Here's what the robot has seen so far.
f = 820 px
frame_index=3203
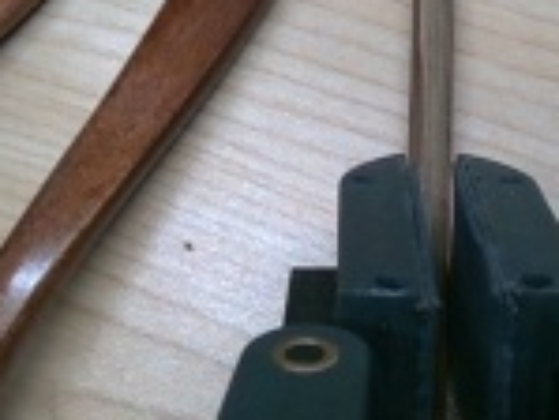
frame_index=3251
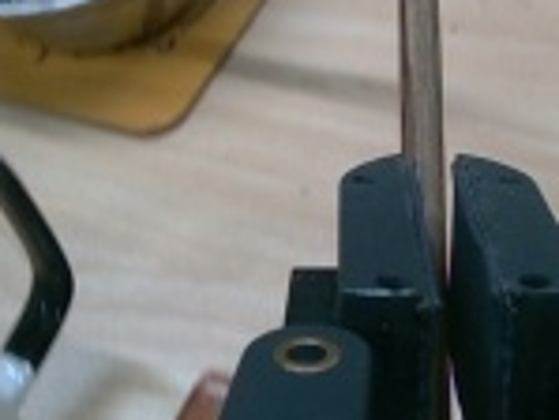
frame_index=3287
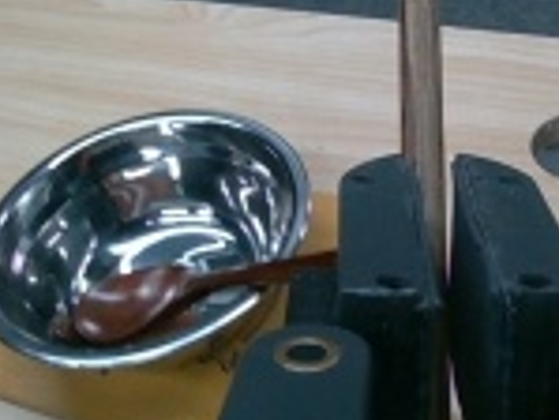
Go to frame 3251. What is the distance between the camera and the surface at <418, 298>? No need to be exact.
75 millimetres.

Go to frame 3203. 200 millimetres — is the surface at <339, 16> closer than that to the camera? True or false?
True.

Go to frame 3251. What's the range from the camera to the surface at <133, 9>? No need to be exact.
298 millimetres.

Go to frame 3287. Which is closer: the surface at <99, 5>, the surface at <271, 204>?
The surface at <271, 204>.

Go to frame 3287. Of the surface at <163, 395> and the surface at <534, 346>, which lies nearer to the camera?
The surface at <534, 346>.

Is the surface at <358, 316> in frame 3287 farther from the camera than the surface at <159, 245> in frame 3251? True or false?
False.

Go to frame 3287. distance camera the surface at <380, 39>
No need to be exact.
470 millimetres.

